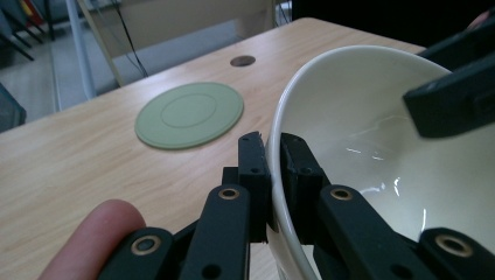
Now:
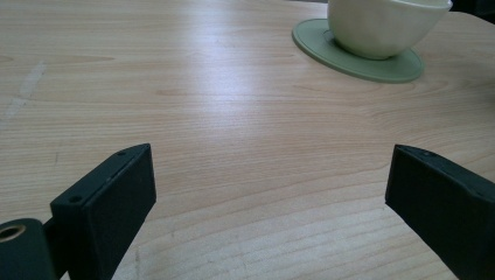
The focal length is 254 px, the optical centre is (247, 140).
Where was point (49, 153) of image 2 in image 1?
out of view
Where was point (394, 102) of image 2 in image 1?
[206, 163]
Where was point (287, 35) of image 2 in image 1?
[130, 128]
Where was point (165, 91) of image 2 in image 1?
[13, 245]
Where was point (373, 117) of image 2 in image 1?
[183, 190]
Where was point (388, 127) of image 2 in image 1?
[193, 195]
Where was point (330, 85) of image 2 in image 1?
[156, 170]
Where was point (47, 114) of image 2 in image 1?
out of view
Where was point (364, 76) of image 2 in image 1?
[186, 147]
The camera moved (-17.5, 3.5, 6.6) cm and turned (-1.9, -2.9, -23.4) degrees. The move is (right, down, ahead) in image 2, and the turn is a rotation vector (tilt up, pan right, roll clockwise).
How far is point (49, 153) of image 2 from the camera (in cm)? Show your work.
Match in image 1: out of view, so can't triangulate
Depth ≈ 14.2 cm
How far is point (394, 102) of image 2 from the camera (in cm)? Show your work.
Match in image 1: (206, 163)
Lens distortion: small
Without the rotation = (206, 163) rotated by (1.9, 2.9, 23.4) degrees = (215, 139)
Shift in x = 215 - 394 = -179 px
Pixels from centre = 215 - 247 = -32 px
Depth = (focal length * move right - pixels from centre * move ahead) / shift = (254 * (-17.5) - (-32) * 6.6) / (-179) = (-4445 - (-211.2)) / (-179) = -4233.8 / (-179) = 23.7 cm
